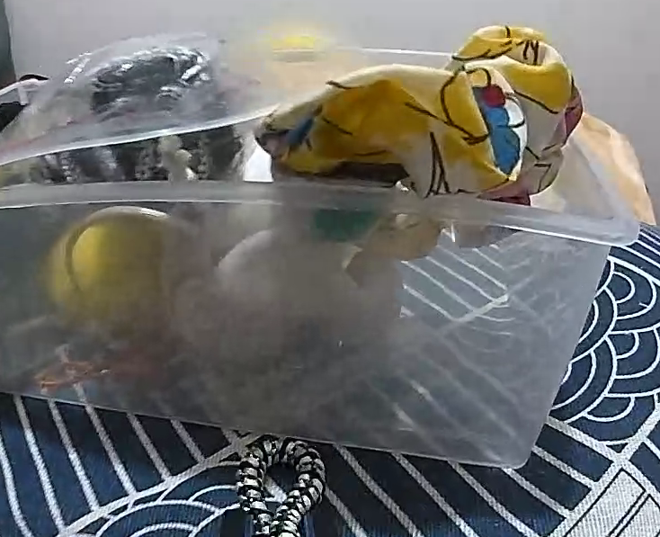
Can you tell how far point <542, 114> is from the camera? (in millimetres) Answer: 98 mm.
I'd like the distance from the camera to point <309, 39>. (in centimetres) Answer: 140.1 cm.
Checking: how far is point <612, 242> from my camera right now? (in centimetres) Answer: 9.2 cm.
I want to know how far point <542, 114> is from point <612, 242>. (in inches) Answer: 1.0 in.
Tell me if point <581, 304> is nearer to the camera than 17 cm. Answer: Yes.
